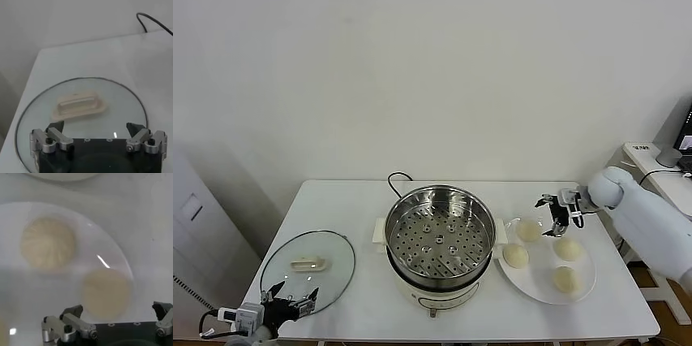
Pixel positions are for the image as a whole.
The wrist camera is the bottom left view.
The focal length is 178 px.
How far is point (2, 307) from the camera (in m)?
0.252
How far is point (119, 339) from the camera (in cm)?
14.3
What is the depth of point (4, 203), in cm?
25.1
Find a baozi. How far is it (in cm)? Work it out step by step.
Position in the image: (48, 244)
Edges: (22, 235), (75, 253)
Apparent size = sqrt((75 - 22)**2 + (253 - 235)**2) = 56 px
Actual size ~ 8.4 cm
Depth = focal length * actual size / apparent size = 178 * 8.4 / 56 = 26.7 cm
